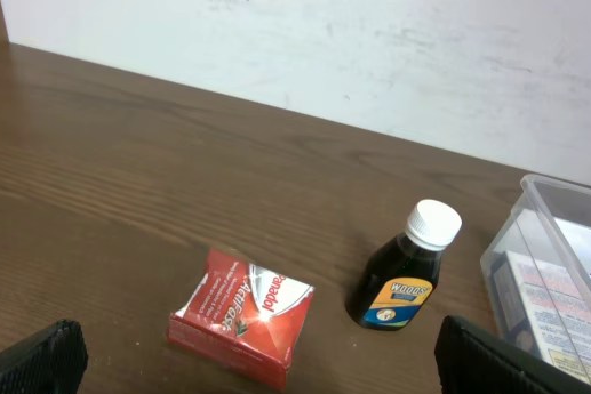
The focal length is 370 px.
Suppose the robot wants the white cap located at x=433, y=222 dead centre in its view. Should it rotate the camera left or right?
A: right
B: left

A

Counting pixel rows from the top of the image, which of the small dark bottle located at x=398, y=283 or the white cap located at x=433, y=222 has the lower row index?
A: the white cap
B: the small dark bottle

A

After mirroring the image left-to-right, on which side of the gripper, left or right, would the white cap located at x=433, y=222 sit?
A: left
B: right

A

